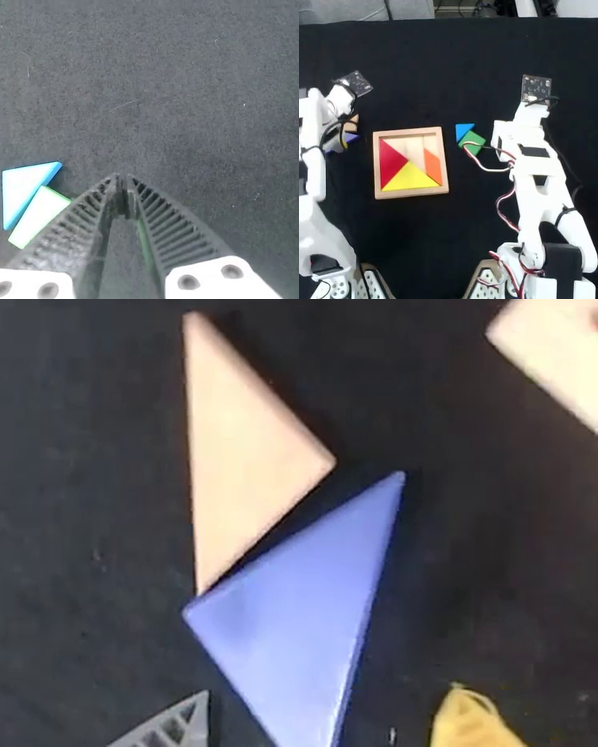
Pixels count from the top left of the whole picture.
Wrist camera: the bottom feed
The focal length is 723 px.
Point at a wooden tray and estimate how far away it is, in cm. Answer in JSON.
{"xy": [589, 383], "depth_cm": 11.5}
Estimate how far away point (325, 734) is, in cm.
14.5
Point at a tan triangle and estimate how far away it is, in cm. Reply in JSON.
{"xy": [235, 472], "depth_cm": 12.9}
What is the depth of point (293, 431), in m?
0.125
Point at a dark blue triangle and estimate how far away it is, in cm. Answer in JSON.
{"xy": [301, 620], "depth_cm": 13.9}
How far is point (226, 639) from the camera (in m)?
0.143
